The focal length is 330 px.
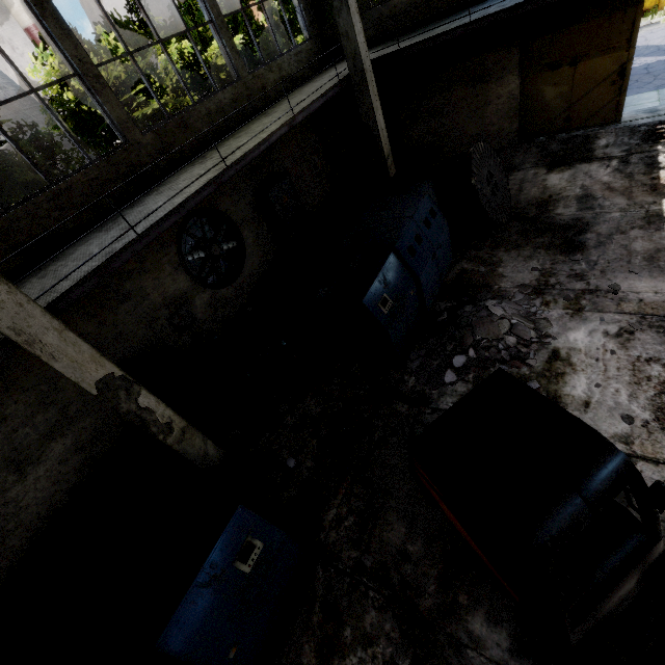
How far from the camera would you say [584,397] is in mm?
5145

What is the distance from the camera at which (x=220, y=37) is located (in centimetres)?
880

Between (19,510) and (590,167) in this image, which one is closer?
(19,510)

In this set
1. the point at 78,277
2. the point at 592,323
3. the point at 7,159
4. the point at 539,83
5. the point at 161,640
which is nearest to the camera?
the point at 161,640

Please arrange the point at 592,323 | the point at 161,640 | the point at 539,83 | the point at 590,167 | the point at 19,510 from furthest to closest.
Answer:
the point at 539,83
the point at 590,167
the point at 19,510
the point at 592,323
the point at 161,640

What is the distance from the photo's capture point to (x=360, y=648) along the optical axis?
4.07 m

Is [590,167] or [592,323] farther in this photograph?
[590,167]

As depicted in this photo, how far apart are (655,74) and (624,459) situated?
17.5m

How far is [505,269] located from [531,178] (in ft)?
14.0

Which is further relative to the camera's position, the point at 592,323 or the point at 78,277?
the point at 592,323

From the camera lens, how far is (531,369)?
18.9 ft

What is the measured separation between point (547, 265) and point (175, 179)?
851 centimetres

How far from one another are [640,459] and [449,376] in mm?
2764

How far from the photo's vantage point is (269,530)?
13.7 feet

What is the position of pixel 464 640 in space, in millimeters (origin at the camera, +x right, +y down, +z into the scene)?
(1517, 3529, 3809)

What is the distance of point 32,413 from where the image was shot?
6461 mm

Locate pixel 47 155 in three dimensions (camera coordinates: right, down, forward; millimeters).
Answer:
(-13444, -8350, 15672)

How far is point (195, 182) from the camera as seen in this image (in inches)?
256

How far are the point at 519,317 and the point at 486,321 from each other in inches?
27.4

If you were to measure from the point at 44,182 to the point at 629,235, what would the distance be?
2353cm

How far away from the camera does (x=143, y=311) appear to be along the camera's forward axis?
26.1 ft

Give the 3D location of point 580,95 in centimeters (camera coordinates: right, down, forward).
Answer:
(758, -726, 1017)

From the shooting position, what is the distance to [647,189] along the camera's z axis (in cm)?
778
